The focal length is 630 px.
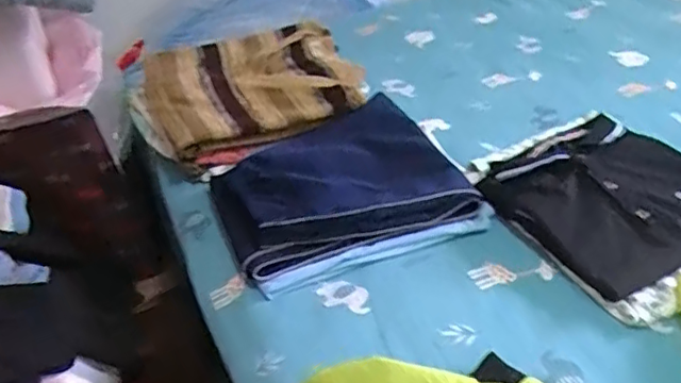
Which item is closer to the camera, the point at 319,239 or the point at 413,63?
the point at 319,239

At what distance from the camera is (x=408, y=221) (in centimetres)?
76.2

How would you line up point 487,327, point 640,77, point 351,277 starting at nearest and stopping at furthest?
point 487,327 < point 351,277 < point 640,77

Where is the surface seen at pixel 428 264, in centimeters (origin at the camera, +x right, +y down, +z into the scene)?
(10.3, 8.5, 74.3)

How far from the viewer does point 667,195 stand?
74.9 cm

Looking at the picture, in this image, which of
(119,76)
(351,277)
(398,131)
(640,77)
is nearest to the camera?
(351,277)

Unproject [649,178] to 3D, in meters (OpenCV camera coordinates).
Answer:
(0.374, -0.016, 0.767)

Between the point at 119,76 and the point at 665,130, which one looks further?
the point at 119,76

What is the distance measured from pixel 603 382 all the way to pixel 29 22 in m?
0.765

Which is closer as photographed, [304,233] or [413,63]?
[304,233]

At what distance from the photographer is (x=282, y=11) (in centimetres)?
117.0

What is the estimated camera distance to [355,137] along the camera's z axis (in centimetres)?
84.9

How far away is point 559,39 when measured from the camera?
1119 mm

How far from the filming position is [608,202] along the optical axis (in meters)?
0.747

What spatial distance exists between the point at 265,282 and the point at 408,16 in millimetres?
654

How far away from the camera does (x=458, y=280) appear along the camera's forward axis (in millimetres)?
728

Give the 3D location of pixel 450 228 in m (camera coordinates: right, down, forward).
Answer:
(0.132, 0.044, 0.761)

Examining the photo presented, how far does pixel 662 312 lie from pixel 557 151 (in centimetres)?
24.2

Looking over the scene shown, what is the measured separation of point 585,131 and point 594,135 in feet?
0.064

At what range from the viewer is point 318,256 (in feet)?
2.450

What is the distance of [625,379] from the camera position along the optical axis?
601mm

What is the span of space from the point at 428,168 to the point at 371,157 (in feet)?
0.275

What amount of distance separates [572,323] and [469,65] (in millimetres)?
542
